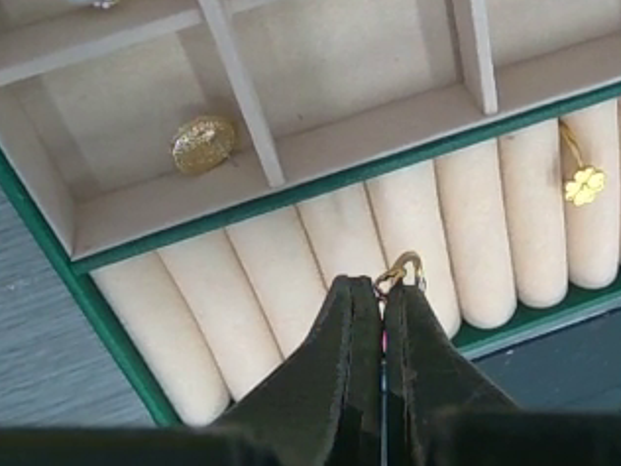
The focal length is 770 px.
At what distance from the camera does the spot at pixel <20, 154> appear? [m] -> 0.158
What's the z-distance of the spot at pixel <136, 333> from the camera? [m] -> 0.188
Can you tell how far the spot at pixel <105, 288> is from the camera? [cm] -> 17.8
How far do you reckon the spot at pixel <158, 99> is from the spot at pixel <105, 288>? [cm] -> 4.4
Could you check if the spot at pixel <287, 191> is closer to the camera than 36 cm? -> Yep.
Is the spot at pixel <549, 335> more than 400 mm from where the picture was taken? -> Nope.
